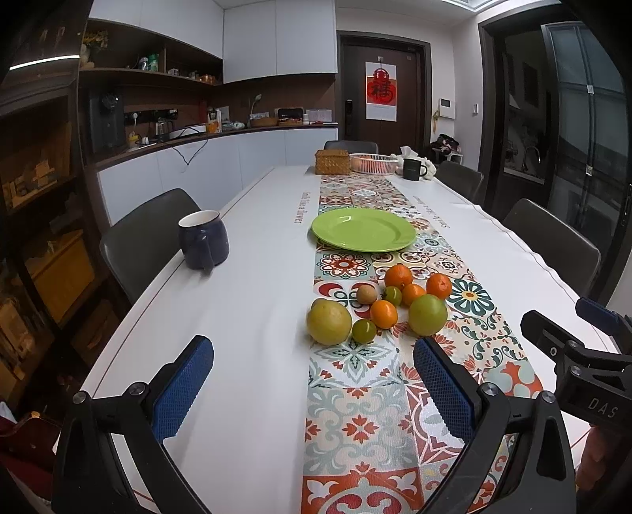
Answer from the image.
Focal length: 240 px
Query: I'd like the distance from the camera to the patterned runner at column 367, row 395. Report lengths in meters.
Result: 0.21 meters from the camera.
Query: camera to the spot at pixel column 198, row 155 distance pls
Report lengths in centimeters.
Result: 128 centimeters.
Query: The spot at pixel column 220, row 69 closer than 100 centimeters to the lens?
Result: no
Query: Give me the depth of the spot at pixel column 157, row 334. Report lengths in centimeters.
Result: The camera is 27 centimeters from the spot at pixel column 157, row 334.
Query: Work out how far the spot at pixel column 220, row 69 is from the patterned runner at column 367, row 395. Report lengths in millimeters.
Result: ~2599 millimeters
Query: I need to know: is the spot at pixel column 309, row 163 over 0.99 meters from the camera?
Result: yes
